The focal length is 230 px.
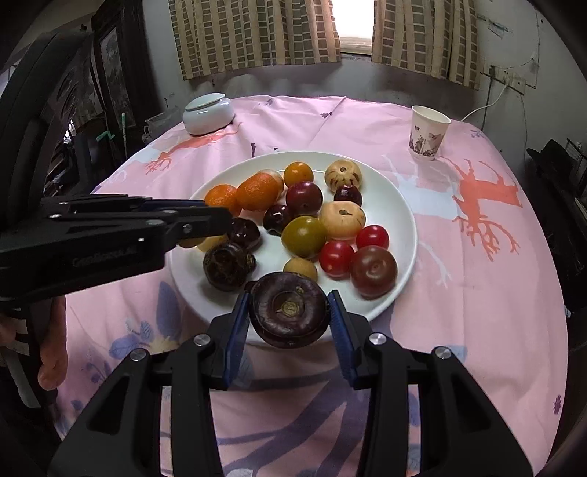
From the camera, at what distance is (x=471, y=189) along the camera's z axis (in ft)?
0.840

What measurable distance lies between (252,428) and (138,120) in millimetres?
1840

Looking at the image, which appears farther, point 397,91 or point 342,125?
point 397,91

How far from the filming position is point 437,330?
155mm

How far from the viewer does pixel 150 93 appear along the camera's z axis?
3.793 feet

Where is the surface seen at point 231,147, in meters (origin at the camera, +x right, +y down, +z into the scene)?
(-0.118, -0.184, 0.414)

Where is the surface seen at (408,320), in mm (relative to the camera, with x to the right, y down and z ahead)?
(102, 70, 168)

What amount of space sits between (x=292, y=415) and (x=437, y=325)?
0.142 m

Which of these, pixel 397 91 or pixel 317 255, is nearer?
pixel 317 255

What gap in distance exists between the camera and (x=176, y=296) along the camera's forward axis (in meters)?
0.209

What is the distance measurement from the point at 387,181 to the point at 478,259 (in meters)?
0.144

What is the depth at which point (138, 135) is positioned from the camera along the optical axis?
1.254m

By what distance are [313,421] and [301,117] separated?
1.780 ft

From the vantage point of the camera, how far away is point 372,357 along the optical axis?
6.8cm

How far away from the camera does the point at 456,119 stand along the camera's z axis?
0.738m

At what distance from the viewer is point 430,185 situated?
0.276 meters

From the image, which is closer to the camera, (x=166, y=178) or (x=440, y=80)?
(x=166, y=178)

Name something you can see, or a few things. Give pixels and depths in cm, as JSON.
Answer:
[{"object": "dark purple fruit", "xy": [289, 310], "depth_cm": 10.6}]
